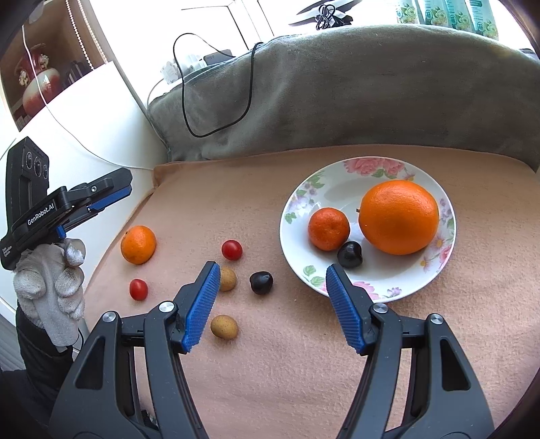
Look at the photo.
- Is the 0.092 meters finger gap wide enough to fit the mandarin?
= yes
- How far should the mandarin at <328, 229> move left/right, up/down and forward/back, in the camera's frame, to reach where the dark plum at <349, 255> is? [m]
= 0.018 to the right, 0.023 down, 0.010 back
